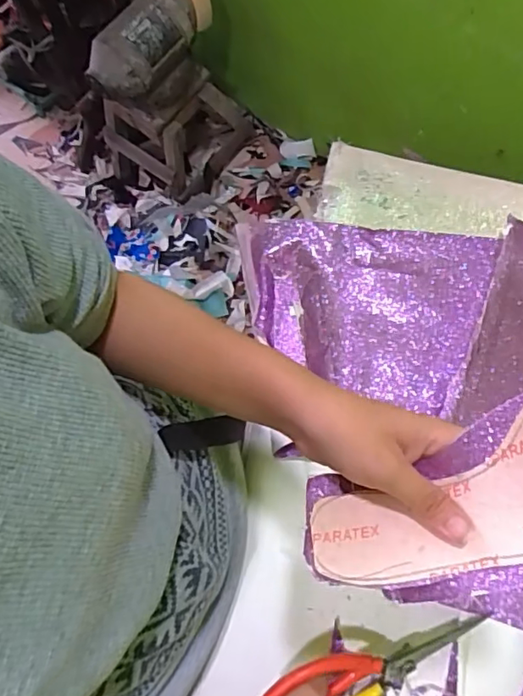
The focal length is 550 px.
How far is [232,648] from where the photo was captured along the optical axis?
510mm

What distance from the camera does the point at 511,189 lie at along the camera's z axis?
59.8 cm

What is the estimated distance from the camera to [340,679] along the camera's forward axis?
1.518ft

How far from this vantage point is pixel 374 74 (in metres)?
1.376

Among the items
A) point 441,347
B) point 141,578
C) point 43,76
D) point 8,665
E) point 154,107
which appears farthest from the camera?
point 43,76

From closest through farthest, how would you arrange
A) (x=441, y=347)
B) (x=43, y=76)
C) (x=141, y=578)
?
(x=141, y=578) < (x=441, y=347) < (x=43, y=76)

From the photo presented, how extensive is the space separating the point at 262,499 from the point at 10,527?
31.7cm

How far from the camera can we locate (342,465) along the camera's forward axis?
31.1 cm

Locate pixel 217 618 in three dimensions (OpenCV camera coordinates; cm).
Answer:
(-3.5, 22.6, 48.8)

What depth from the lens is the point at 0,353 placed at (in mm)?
245

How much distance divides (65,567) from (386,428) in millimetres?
172

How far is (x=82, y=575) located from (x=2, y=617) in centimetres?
3.8

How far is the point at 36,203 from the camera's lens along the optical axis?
29.6 cm

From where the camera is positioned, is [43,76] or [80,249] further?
[43,76]

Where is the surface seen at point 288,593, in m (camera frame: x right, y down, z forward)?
(0.027, 0.221, 0.518)

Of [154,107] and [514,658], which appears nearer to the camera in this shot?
[514,658]

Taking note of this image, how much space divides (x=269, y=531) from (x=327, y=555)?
231mm

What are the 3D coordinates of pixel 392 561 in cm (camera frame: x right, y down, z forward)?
(7.1, 11.4, 30.0)

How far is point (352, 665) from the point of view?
43.9 cm

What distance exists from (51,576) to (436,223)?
505 mm

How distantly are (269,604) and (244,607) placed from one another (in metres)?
0.022

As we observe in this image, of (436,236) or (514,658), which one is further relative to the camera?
(436,236)

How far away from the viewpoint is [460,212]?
594mm
